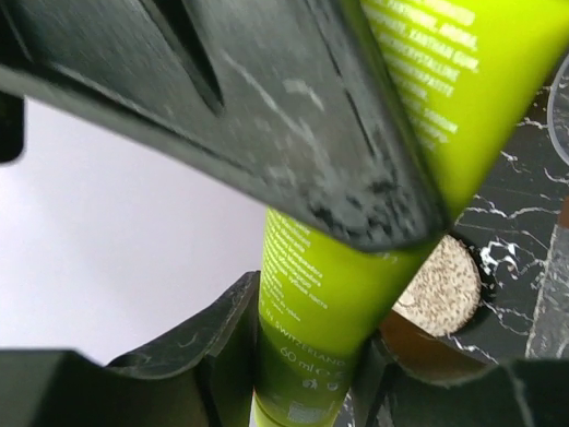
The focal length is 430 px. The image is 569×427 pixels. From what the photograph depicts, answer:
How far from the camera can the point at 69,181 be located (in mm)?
552

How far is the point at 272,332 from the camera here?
98 millimetres

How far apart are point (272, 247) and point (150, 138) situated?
0.108ft

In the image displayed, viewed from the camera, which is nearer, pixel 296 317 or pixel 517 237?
pixel 296 317

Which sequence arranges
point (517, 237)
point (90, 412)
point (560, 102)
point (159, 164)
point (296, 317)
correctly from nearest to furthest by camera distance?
point (90, 412) < point (296, 317) < point (560, 102) < point (517, 237) < point (159, 164)

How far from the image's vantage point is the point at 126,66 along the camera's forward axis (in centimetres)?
6.5

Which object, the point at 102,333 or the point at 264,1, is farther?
the point at 102,333

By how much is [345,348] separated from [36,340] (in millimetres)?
605

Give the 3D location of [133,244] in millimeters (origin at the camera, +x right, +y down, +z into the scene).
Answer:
(-205, 42, 592)

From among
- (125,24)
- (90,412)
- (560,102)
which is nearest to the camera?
(90,412)

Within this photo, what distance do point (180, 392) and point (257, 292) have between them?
2.74 inches

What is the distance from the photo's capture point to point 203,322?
9.5cm

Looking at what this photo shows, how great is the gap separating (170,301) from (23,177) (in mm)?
247

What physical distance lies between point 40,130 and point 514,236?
53.7cm

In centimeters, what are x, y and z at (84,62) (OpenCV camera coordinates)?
(-3.1, -2.4, 6.9)

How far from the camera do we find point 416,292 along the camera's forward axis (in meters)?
0.468

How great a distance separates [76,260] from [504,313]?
51.2 cm

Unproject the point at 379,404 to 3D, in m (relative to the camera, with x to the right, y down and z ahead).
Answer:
(0.018, 0.037, 0.080)

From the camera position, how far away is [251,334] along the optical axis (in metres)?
0.115

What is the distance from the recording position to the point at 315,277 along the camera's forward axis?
0.262 feet

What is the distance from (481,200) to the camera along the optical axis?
1.291 ft

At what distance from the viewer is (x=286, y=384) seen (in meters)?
0.107
